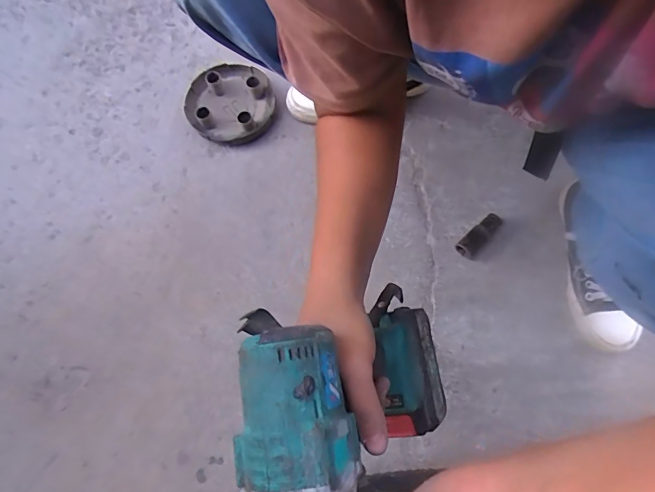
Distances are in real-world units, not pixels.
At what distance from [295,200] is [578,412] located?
0.51 meters

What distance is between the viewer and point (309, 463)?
0.670 ft

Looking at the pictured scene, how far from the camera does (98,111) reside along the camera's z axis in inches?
28.73

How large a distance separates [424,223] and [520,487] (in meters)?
0.47

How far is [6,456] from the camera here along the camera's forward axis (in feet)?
1.89

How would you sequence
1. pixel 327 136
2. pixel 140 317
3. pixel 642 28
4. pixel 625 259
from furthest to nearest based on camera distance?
1. pixel 140 317
2. pixel 327 136
3. pixel 625 259
4. pixel 642 28

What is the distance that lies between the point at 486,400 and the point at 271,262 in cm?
36.7

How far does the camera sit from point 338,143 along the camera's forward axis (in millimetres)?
375

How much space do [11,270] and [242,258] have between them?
358 millimetres

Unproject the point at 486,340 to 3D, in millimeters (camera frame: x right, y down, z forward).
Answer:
(227, 134, 573)

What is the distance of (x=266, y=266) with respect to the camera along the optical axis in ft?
2.08

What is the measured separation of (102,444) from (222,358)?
0.642 feet

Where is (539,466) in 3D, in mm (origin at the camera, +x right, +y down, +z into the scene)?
(104, 108, 197)

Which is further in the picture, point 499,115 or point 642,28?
point 499,115

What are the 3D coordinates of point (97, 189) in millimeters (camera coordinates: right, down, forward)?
(-378, -93, 694)

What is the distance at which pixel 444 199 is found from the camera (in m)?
0.65

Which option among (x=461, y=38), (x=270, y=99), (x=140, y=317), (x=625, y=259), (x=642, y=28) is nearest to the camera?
(x=642, y=28)

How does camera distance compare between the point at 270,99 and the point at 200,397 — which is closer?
the point at 200,397

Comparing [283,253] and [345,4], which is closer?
[345,4]

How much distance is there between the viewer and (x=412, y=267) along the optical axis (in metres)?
0.62

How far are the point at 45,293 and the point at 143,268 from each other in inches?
5.89

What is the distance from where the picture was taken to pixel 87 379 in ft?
1.94

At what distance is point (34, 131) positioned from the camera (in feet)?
2.35
